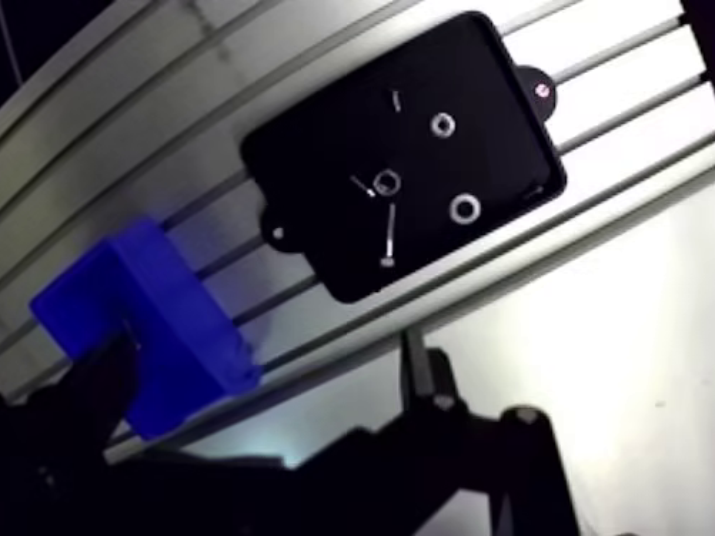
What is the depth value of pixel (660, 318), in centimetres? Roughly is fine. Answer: 43 cm
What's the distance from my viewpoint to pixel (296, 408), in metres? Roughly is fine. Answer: 0.47 m
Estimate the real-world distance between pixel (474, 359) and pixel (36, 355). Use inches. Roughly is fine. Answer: 17 in
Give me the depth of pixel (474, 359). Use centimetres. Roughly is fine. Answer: 44 cm
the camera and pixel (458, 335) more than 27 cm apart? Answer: yes
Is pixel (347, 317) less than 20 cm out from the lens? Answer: no
